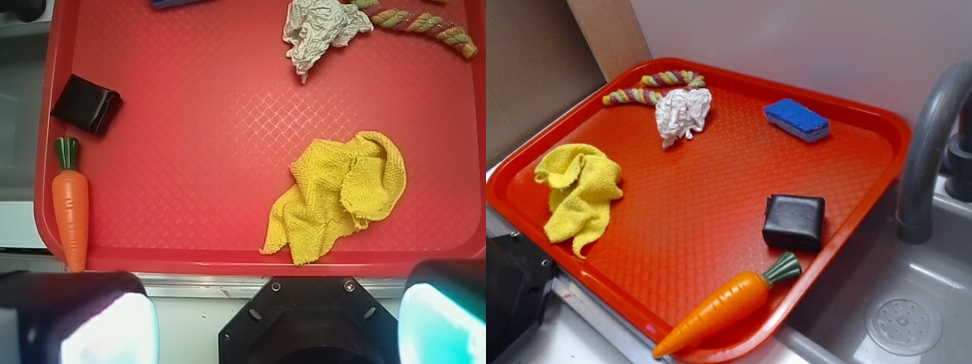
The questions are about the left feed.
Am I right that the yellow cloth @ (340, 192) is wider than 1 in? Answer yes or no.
Yes
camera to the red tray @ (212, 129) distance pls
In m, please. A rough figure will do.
0.29
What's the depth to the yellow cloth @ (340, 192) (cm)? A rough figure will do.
26
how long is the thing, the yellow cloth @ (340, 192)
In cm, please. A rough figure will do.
12
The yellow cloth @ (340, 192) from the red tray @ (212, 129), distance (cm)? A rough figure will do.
12
